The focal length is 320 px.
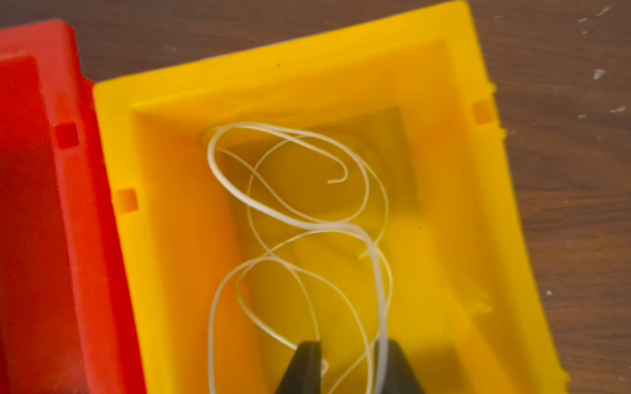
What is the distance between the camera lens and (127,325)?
10.8 cm

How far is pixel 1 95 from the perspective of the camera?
12.9 cm

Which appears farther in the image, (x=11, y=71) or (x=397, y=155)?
(x=397, y=155)

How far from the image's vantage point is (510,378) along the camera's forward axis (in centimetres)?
11.8

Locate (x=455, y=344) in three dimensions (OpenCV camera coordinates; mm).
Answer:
(74, 71, 170)

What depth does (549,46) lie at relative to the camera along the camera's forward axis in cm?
18.8

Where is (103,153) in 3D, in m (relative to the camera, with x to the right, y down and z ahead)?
(-0.070, -0.014, 0.111)

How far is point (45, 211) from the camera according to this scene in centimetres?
18.2

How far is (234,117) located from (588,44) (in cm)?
22.0

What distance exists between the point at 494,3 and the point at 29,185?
0.938ft

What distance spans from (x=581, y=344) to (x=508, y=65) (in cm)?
15.7

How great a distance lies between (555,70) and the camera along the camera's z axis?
187 mm

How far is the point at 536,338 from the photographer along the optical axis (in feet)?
0.341

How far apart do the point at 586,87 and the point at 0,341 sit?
0.353m

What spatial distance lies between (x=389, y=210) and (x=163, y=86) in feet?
0.403

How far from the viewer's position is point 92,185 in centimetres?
10.6

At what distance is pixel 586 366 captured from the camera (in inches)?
7.09

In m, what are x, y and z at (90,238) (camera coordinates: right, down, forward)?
(-0.070, 0.012, 0.105)

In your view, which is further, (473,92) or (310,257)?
(310,257)

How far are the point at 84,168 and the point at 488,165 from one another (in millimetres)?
132

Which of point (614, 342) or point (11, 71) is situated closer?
point (11, 71)
